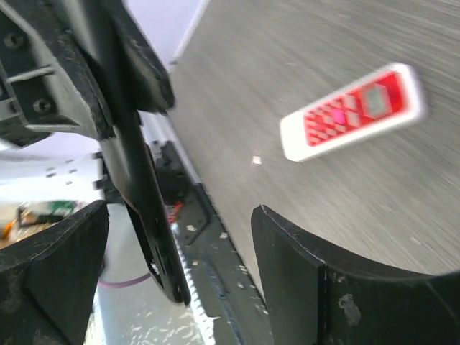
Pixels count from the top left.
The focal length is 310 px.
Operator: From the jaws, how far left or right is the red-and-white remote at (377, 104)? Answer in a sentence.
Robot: With respect to the gripper tips, the lateral displacement of the red-and-white remote is 17.5 cm to the right.
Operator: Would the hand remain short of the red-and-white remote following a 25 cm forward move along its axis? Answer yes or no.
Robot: no
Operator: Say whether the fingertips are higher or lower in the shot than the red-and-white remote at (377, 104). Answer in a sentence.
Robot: In the shot, the fingertips appear lower than the red-and-white remote at (377, 104).
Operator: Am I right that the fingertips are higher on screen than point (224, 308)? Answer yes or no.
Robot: Yes.
